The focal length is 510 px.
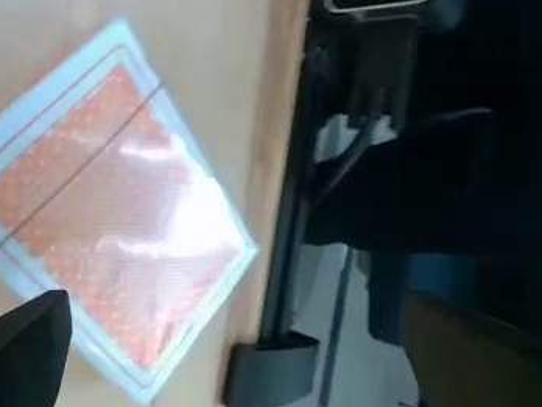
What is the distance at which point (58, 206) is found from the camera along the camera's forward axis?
125 millimetres

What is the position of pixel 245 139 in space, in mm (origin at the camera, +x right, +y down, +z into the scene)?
(-10, -24, 193)

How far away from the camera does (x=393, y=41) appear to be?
0.201 metres

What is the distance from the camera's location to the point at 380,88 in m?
0.204

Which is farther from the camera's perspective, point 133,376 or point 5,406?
point 133,376

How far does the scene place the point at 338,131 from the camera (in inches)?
8.65

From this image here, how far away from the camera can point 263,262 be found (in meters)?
0.211

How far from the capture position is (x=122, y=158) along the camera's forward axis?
13.7cm

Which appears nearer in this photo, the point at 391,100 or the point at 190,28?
the point at 190,28

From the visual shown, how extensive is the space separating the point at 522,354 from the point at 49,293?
3.16 inches

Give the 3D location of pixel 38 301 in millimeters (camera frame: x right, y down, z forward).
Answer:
(-44, 18, 89)

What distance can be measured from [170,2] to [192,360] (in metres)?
0.125

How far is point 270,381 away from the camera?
0.209 meters

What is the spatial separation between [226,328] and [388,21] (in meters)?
0.133

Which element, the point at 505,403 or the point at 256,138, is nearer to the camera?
the point at 505,403

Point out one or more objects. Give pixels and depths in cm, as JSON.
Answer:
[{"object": "orange tile", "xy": [91, 208], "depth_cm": 13.2}]

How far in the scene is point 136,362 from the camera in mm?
146

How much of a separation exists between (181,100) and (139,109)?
0.031 m
